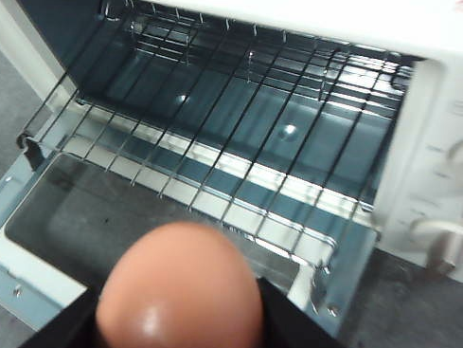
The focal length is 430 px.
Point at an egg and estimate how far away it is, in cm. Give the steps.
Position in the image: (179, 341)
Edge pixels: (96, 322), (261, 322)
Size in pixels = 261 − 96 = 165 px
Real size ≈ 3.9 cm
Distance from the camera = focal length × real size ÷ size in pixels = 430 × 3.9 ÷ 165 = 10.2 cm
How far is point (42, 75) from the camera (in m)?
0.353
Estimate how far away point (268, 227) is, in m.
0.325
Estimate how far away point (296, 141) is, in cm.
34.7
